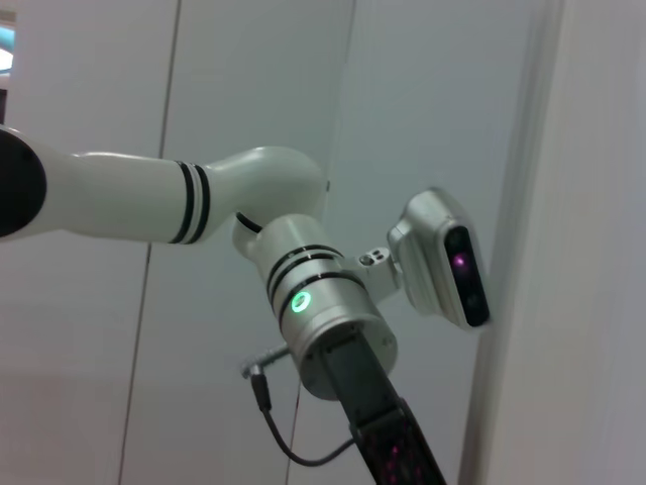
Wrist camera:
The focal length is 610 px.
ok so pixel (261,166) and pixel (348,208), which one is further away from the camera in this shot

My answer is pixel (348,208).

